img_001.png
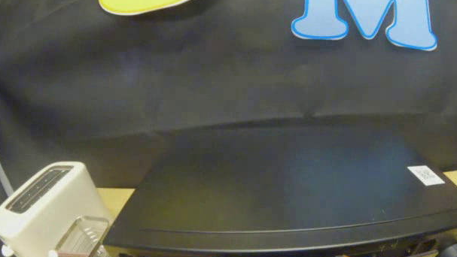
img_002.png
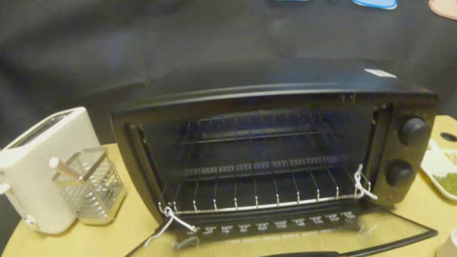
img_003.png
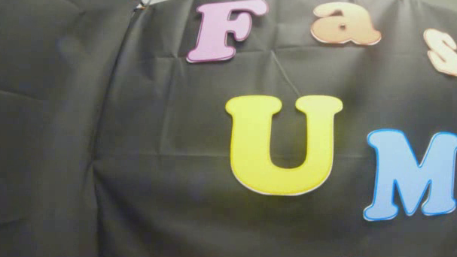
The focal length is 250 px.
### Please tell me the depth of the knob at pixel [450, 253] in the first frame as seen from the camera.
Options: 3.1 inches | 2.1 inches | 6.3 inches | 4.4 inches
4.4 inches

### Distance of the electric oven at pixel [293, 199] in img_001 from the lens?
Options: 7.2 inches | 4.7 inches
7.2 inches

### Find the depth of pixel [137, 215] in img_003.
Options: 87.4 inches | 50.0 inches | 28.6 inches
28.6 inches

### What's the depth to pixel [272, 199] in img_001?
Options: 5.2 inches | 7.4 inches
7.4 inches

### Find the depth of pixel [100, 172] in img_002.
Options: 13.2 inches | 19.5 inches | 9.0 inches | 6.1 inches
13.2 inches

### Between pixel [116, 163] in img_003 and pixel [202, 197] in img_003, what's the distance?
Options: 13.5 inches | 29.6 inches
13.5 inches

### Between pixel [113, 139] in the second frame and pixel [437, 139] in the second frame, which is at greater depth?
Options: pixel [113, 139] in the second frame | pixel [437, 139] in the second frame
pixel [113, 139] in the second frame

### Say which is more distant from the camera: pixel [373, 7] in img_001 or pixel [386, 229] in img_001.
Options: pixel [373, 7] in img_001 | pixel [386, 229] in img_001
pixel [373, 7] in img_001

